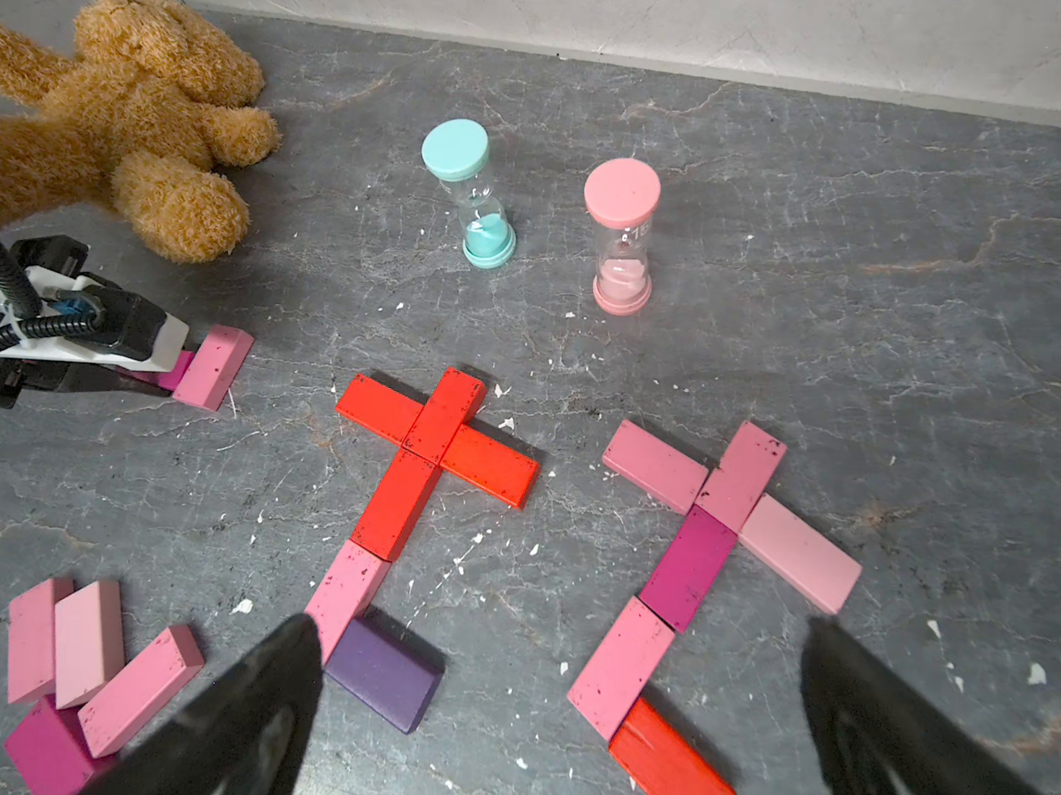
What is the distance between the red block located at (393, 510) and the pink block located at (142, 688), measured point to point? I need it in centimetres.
roughly 16.8 centimetres
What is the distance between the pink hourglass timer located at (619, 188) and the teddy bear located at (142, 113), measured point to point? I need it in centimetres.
roughly 44.0 centimetres
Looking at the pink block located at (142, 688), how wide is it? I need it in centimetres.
roughly 3.3 centimetres
